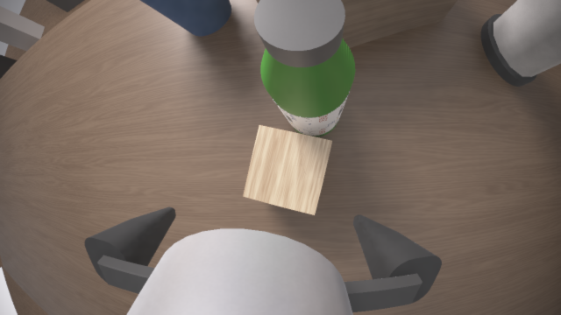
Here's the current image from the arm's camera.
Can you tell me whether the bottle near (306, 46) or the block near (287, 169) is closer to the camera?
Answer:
bottle
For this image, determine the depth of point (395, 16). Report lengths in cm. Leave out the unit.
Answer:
16.8
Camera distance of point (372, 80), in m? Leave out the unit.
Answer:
0.205
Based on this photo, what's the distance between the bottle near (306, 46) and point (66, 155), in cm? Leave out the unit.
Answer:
40.8
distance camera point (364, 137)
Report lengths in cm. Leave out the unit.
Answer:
20.5
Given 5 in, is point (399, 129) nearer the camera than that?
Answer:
No.
